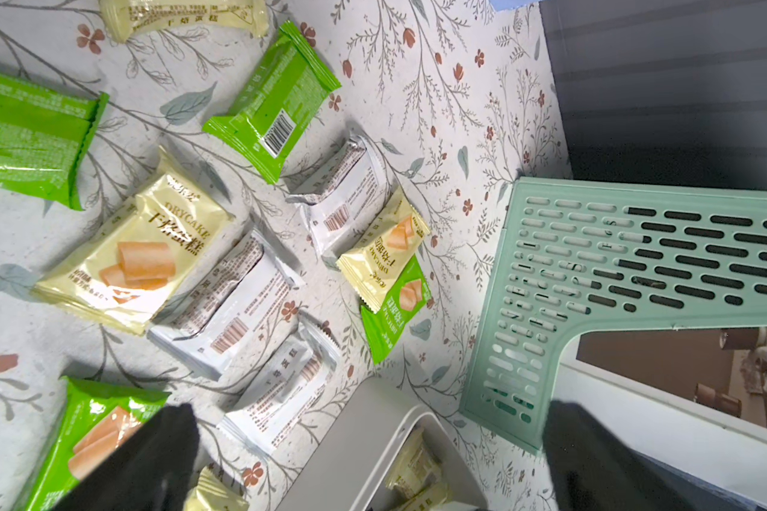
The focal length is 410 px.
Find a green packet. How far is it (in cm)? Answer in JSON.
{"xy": [291, 83], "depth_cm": 25.3}
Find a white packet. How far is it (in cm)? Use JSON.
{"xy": [291, 380], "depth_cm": 26.6}
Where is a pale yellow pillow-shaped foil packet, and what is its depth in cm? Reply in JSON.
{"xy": [114, 281], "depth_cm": 19.3}
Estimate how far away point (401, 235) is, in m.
0.330
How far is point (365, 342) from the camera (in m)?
0.337
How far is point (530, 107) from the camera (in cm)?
50.1
